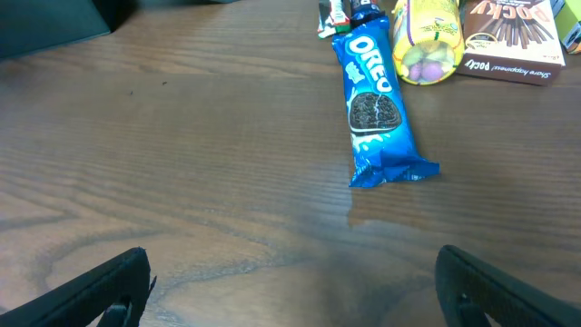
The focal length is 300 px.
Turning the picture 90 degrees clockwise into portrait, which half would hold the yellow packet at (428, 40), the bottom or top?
bottom
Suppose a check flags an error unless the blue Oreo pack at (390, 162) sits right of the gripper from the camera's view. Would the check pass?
yes
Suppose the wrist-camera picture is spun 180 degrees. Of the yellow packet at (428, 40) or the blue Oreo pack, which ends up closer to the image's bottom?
the yellow packet
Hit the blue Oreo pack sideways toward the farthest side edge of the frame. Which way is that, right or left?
left
